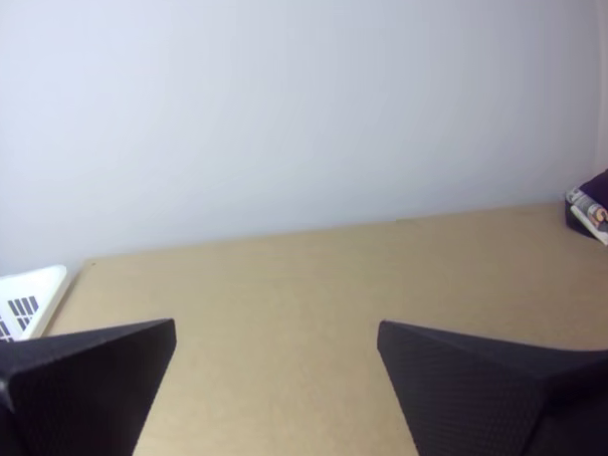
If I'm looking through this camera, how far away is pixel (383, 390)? 290 millimetres.
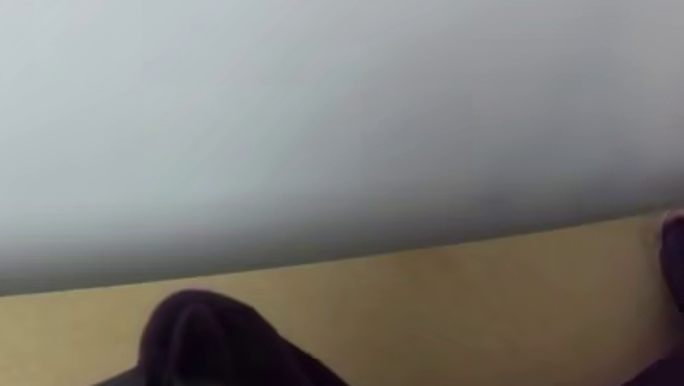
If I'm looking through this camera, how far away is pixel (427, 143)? 469 millimetres.
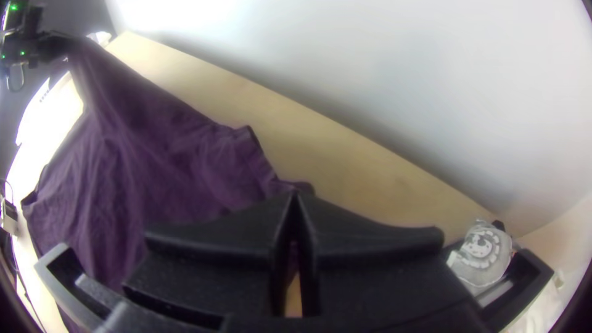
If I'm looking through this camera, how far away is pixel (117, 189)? 206 millimetres.
